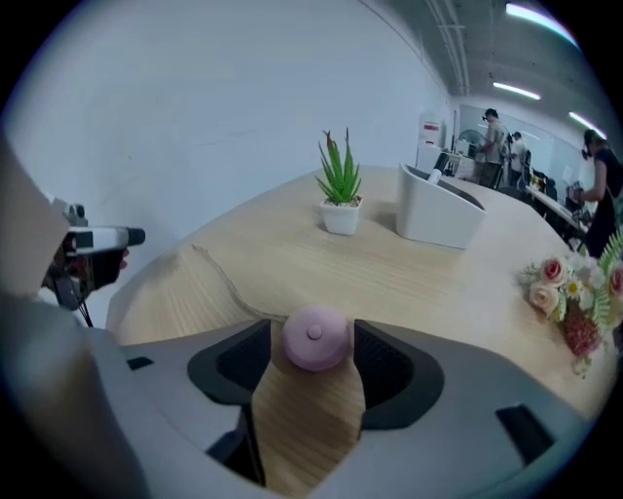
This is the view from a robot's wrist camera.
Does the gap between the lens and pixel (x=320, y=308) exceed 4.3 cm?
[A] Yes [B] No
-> A
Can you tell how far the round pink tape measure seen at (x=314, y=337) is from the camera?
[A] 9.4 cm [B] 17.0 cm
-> A
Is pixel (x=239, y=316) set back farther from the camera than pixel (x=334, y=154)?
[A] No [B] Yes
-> A
